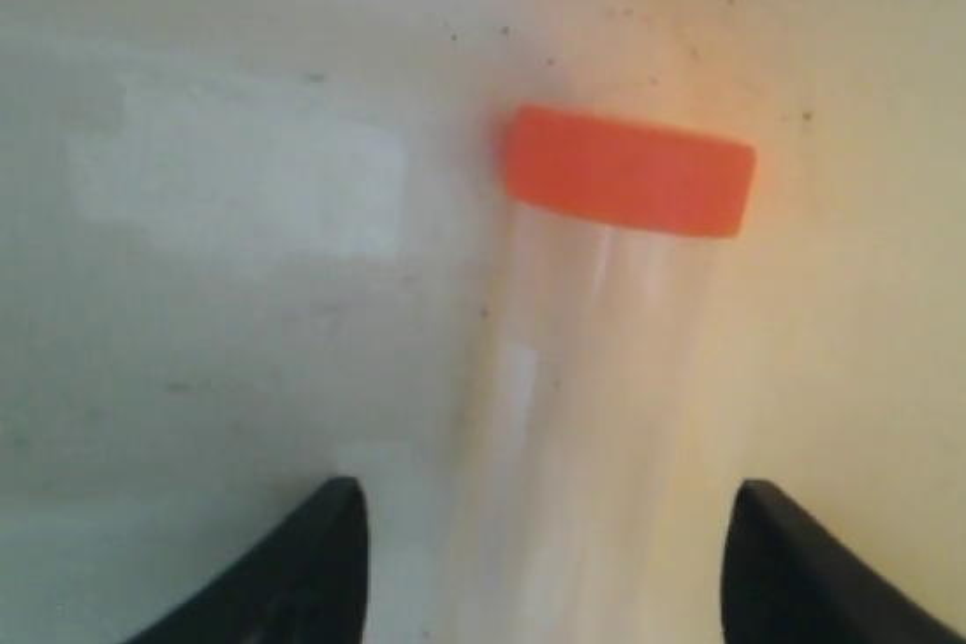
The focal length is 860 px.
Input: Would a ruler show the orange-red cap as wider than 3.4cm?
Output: No
